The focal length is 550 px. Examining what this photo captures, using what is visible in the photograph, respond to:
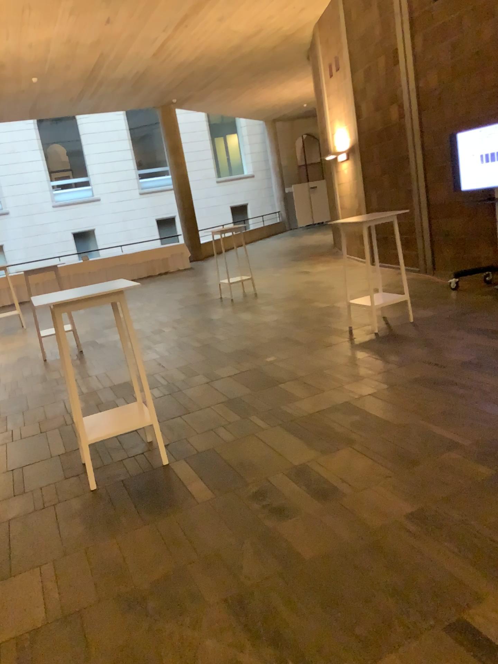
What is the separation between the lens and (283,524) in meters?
2.64

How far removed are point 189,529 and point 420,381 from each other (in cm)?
220

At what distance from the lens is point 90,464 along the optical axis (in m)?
3.65

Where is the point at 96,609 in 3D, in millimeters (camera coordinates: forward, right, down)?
(2275, -628, 1178)

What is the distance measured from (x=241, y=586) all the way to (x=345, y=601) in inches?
17.0

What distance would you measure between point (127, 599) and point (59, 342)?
5.04 ft

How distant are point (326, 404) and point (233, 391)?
0.92 m

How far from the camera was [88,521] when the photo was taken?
2973mm

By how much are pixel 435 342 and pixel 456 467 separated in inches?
87.8

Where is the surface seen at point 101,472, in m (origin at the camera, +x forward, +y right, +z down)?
(3.55, -0.95, 0.95)

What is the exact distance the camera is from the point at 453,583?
2.08 m

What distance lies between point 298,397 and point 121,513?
68.0 inches

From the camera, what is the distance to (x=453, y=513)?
8.17ft

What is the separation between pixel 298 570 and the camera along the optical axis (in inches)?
90.4

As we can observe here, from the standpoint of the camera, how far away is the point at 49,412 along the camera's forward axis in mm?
4754

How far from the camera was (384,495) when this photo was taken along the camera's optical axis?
2.73 metres

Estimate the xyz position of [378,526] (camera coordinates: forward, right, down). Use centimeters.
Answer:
(249, 59, 92)

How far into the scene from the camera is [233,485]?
10.2 feet
